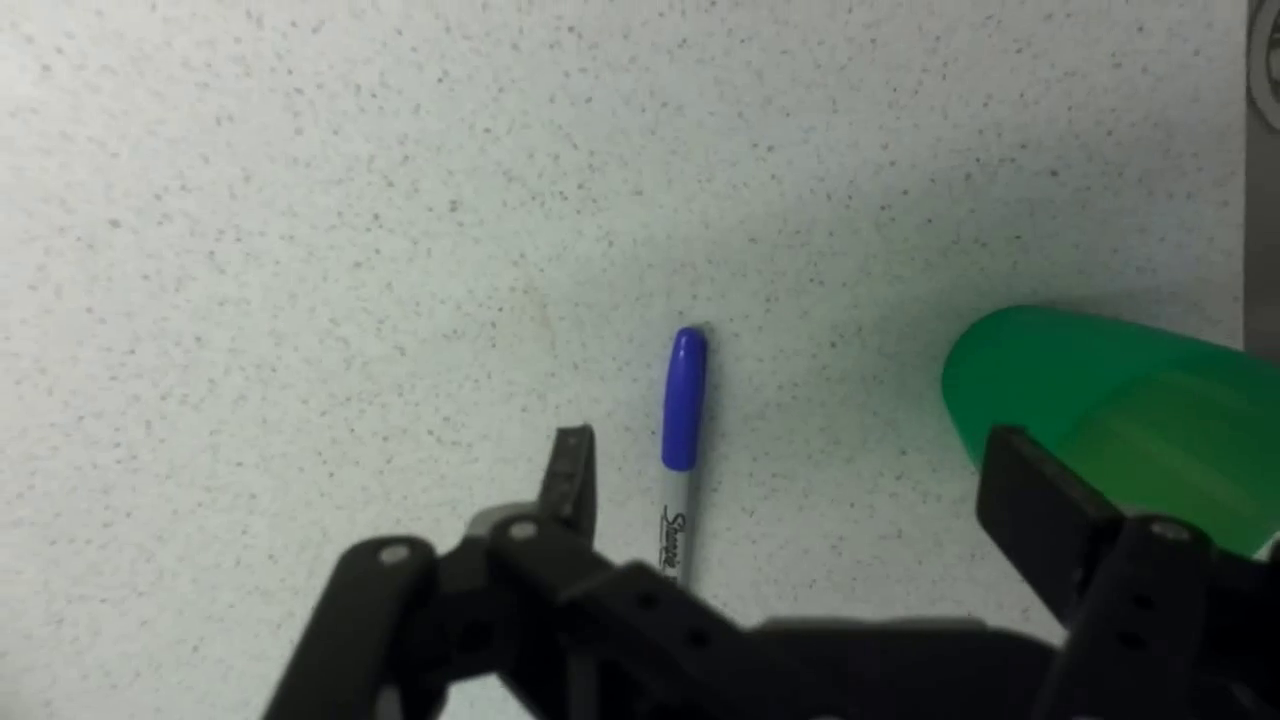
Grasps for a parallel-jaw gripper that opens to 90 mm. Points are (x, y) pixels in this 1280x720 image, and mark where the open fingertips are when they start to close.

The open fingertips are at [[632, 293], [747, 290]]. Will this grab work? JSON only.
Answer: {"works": false, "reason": "misses"}

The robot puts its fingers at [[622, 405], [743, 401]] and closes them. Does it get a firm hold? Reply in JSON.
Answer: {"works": true}

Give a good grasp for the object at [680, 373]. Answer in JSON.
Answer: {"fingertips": [[634, 400], [731, 403]]}

